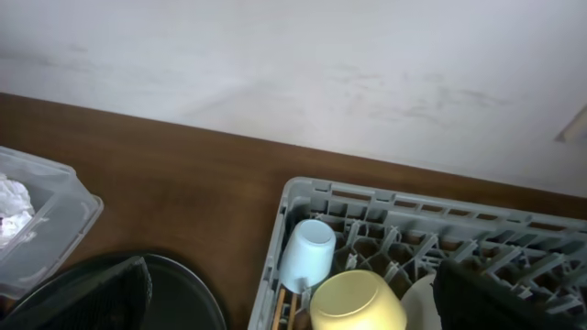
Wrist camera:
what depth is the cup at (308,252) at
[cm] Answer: 38.0 cm
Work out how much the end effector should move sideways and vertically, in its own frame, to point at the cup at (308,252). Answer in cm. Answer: Right: 2.1 cm, down: 18.9 cm
